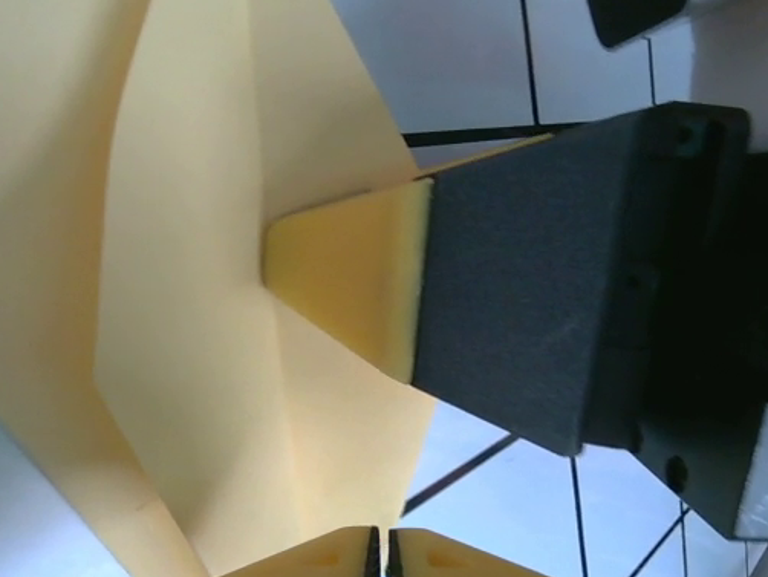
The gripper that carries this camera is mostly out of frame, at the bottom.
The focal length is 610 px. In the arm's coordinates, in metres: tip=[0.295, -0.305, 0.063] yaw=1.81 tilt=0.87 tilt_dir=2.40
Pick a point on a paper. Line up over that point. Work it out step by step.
Paper: pixel (196, 300)
Where the gripper would land: (215, 488)
Gap right in the picture: about -0.004 m
Gap up in the picture: about 0.041 m
Picture right, in the arm's axes = (cos(yaw), sin(yaw)) = (cos(1.81), sin(1.81)) = (-0.237, 0.972)
Picture up, in the arm's axes = (-sin(yaw), cos(yaw)) = (-0.972, -0.237)
Move = gap right * picture right + gap up * picture up = -0.004 * (-0.237, 0.972) + 0.041 * (-0.972, -0.237) = (-0.039, -0.014) m
New position = tip + move = (0.295, -0.305) + (-0.039, -0.014) = (0.256, -0.319) m
Distance to move = sqrt((-0.039)^2 + (-0.014)^2) = 0.041 m
Lined up to begin with (within 0.02 m)? 0.041 >= 0.02, so no
